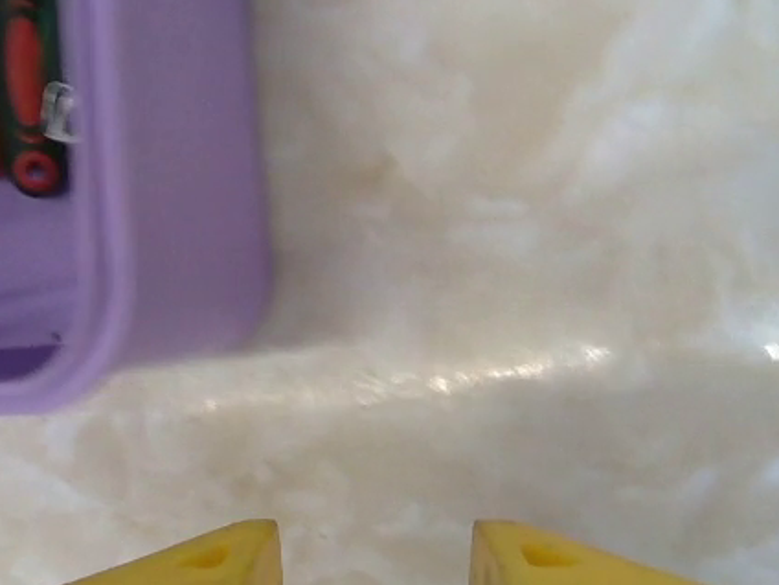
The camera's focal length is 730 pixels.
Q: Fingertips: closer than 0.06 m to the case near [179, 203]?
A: No
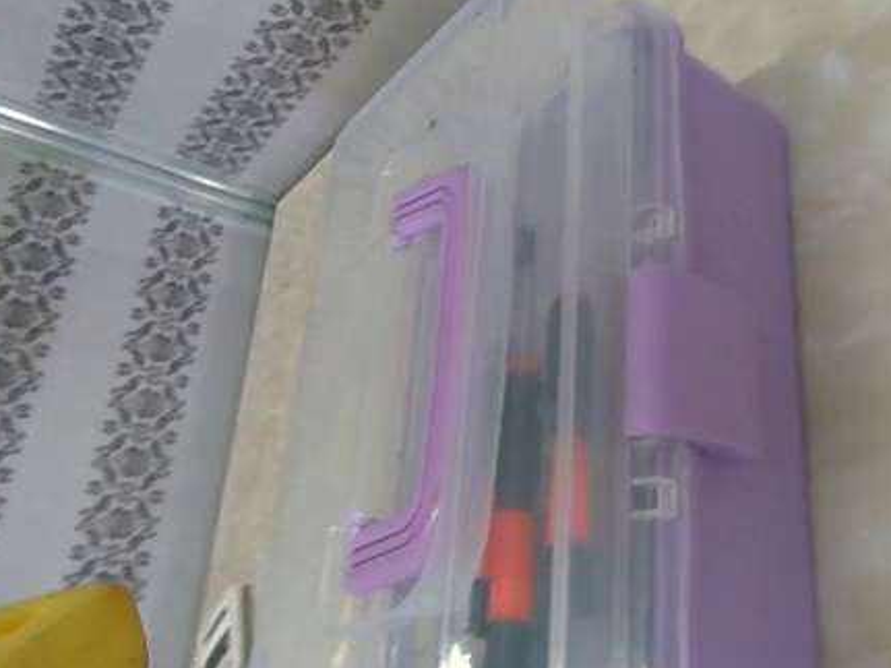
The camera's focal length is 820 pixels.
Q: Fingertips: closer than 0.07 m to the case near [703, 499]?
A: No
